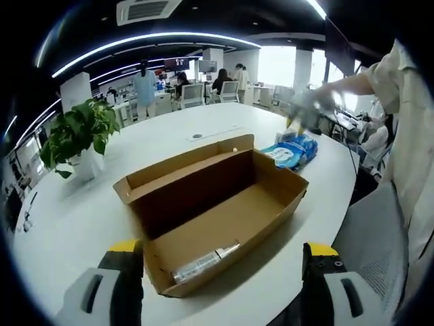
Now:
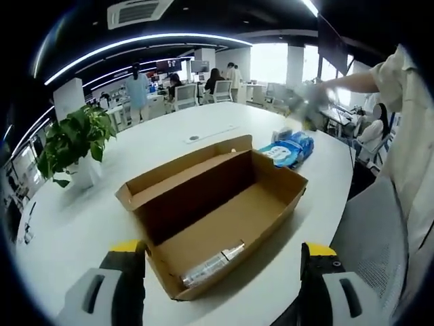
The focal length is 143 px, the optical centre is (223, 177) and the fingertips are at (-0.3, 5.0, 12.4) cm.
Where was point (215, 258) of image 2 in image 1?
[208, 256]
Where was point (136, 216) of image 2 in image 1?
[131, 209]
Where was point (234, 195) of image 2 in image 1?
[234, 194]
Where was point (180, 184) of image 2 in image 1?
[177, 179]
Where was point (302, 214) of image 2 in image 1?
[302, 217]
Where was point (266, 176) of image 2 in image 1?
[266, 176]
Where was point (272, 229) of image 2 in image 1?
[270, 231]
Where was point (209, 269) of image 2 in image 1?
[201, 267]
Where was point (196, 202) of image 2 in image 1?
[195, 199]
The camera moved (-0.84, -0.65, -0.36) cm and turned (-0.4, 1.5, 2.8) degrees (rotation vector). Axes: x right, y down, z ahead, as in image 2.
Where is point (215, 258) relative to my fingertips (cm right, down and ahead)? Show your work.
Same point in image 1: (208, 256)
Lens distortion: too large to triangulate
Estimated depth ≈ 20.0 cm
Right of the camera ≈ -1.3 cm
Down from the camera ≈ 12.7 cm
From the fingertips = (right, down, depth) - fingertips = (-1.3, 12.7, 20.0) - (-0.3, 5.0, 12.4) = (-1.0, 7.7, 7.6) cm
Between the fingers? no
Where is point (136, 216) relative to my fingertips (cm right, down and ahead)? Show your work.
Same point in image 1: (131, 209)
Lens distortion: too large to triangulate
Estimated depth ≈ 20.3 cm
Right of the camera ≈ -14.7 cm
Down from the camera ≈ 6.7 cm
From the fingertips = (right, down, depth) - fingertips = (-14.7, 6.7, 20.3) - (-0.3, 5.0, 12.4) = (-14.4, 1.7, 7.9) cm
Between the fingers? no
